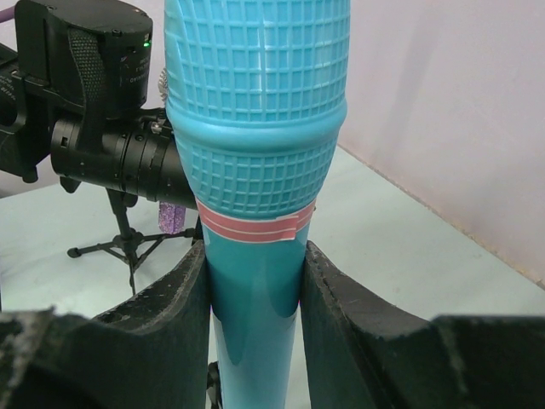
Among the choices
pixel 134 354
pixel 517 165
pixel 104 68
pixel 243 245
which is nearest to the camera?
pixel 134 354

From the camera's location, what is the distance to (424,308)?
0.527m

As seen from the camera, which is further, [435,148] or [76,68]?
[435,148]

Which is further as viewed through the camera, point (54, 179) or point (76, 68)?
point (54, 179)

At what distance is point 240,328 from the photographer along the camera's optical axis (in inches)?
4.77

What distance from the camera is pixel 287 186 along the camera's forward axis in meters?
0.089

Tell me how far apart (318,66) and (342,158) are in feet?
2.525

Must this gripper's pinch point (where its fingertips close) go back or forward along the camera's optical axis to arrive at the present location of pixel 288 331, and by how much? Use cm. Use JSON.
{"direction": "back", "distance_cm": 2.1}

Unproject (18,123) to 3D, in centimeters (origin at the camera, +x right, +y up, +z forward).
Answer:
(-15.9, 5.0, 22.2)

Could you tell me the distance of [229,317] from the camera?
0.120 m

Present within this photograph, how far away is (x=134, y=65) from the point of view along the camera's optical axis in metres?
0.203

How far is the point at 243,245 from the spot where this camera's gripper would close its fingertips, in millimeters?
48

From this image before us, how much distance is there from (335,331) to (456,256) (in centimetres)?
60.8

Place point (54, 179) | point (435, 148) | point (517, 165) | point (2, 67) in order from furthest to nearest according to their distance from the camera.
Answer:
point (54, 179) > point (435, 148) > point (517, 165) > point (2, 67)

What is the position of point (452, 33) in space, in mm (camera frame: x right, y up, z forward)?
(286, 271, 590)

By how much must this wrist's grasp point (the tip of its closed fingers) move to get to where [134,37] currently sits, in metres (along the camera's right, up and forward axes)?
(-0.068, 0.107, 0.043)

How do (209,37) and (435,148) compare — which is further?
(435,148)

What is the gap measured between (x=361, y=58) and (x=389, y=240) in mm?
387

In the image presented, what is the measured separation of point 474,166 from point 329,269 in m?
0.618

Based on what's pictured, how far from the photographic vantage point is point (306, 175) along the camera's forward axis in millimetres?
90

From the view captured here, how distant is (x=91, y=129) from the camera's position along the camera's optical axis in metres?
0.219

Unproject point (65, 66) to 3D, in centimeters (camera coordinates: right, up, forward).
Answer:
(-11.3, 7.6, 19.6)

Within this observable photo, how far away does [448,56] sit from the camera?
0.606 meters

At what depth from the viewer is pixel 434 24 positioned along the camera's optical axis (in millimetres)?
609

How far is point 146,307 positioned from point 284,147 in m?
0.046

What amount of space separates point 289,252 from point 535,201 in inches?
23.73

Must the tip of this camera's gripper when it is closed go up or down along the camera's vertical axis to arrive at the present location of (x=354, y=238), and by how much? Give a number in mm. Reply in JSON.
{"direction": "down", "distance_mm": 40}
